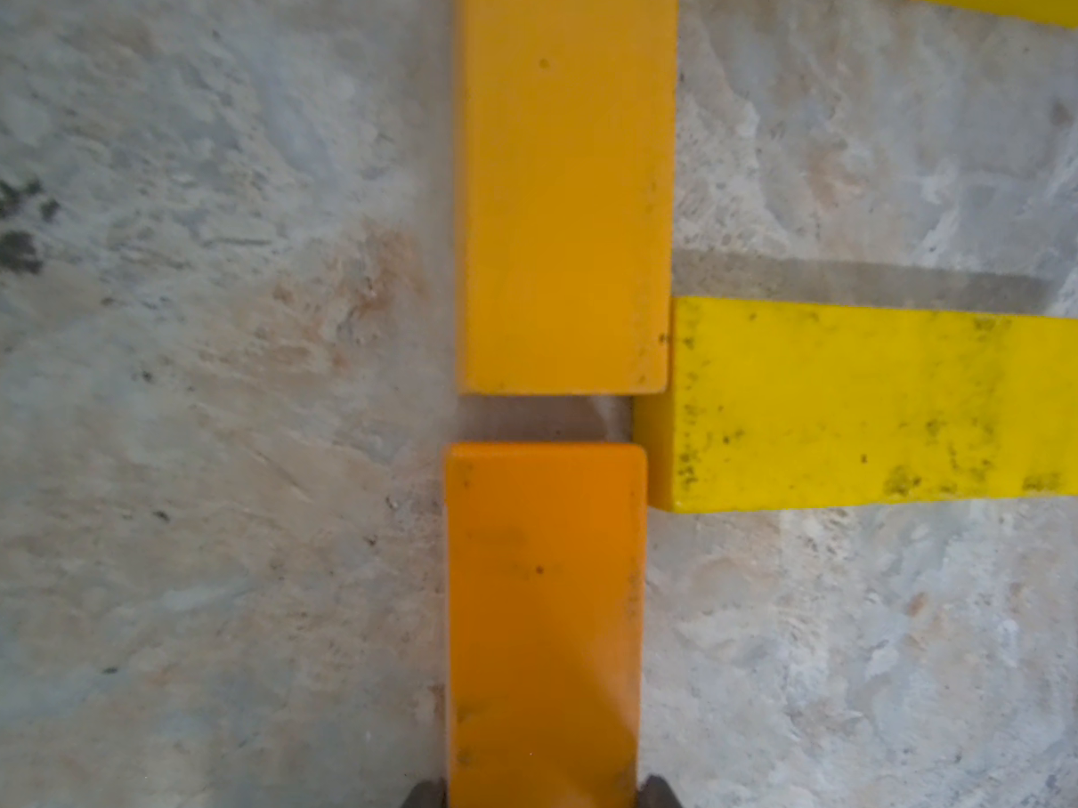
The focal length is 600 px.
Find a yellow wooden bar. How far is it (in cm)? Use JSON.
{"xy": [823, 403], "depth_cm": 9.1}
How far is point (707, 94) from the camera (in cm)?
9.5
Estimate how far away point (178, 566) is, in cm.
8.2
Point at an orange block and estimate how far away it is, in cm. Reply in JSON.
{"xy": [539, 518], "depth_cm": 7.8}
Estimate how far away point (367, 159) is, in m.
0.08
